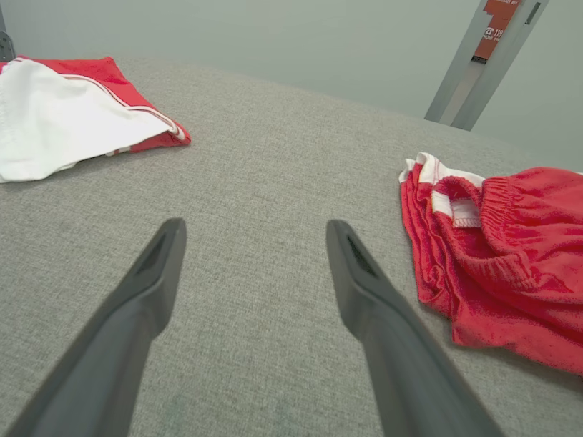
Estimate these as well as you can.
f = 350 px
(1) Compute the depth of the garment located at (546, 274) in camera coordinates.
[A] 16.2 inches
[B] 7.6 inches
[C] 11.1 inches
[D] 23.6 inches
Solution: B
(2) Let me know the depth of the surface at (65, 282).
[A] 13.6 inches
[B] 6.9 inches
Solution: B
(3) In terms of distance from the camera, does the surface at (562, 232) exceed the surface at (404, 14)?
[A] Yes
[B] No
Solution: B
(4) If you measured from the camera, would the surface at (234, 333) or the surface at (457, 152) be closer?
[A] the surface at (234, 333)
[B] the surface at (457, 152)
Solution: A
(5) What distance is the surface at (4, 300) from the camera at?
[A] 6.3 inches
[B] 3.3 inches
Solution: A
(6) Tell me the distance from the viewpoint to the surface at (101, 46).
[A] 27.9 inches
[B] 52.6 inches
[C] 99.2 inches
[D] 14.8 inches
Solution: A
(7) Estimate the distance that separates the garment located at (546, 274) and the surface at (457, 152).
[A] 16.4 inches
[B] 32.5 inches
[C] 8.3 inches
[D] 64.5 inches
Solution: C
